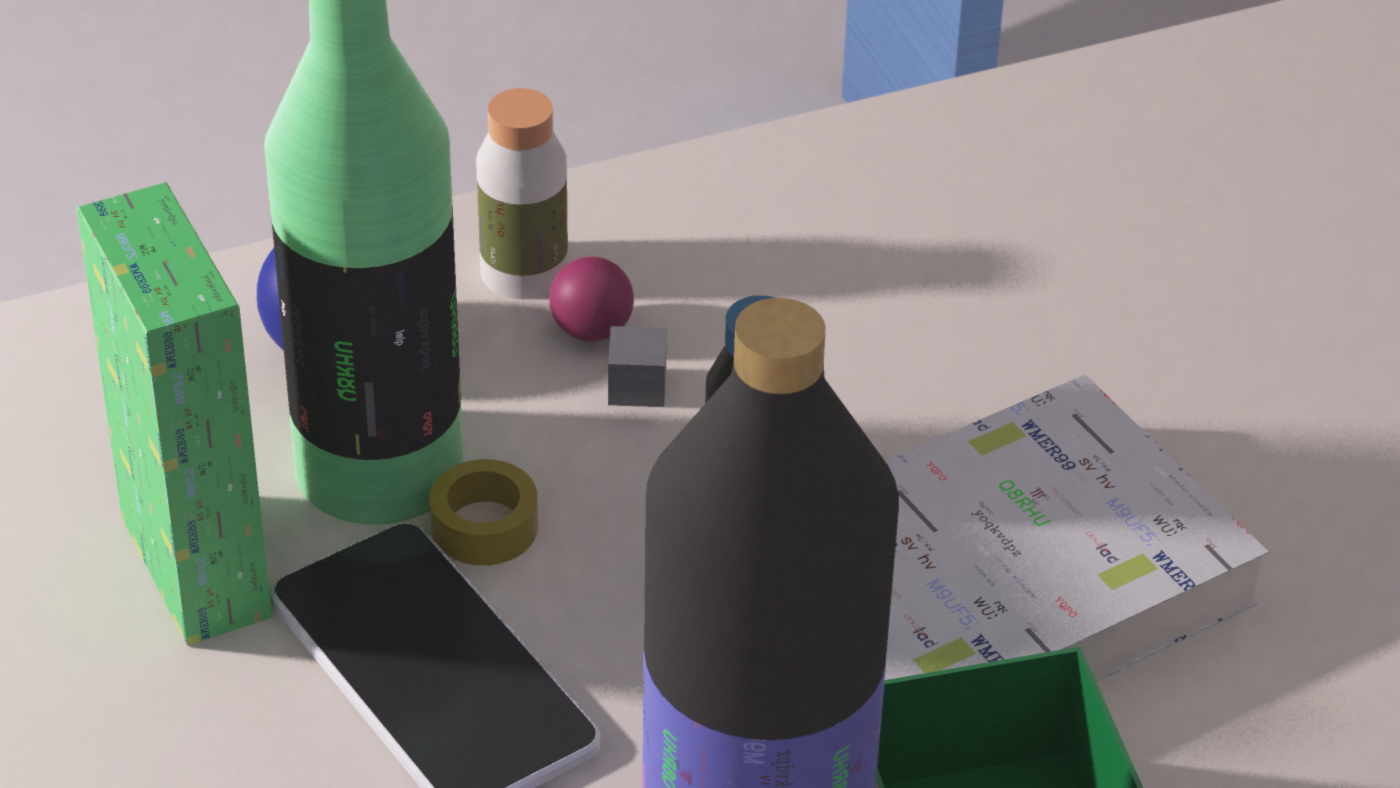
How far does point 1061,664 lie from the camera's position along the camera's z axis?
130.3 centimetres

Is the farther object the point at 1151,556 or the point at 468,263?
the point at 468,263

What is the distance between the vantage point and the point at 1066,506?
140.6 cm

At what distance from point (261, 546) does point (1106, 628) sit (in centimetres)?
35.6

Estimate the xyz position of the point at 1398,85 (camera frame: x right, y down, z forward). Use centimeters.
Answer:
(36.3, -16.0, 168.5)

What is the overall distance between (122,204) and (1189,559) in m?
0.472

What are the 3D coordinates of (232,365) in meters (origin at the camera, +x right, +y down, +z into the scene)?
(-0.186, -0.011, 1.290)

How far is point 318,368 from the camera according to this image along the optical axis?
138.0 centimetres

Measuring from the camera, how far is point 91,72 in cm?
308.1

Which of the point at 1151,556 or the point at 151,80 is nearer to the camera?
the point at 1151,556

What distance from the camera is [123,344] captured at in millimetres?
1309

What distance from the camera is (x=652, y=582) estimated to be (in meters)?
1.131

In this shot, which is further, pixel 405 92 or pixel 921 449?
pixel 921 449

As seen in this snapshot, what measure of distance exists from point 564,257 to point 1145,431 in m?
0.288

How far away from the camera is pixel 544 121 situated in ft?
4.889

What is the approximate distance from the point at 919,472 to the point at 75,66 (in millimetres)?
1838

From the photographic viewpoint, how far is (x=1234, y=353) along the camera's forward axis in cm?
153.0

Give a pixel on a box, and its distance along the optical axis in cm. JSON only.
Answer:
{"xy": [177, 410], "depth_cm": 129.2}

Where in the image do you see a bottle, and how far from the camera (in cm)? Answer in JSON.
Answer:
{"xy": [768, 576], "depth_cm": 109.1}
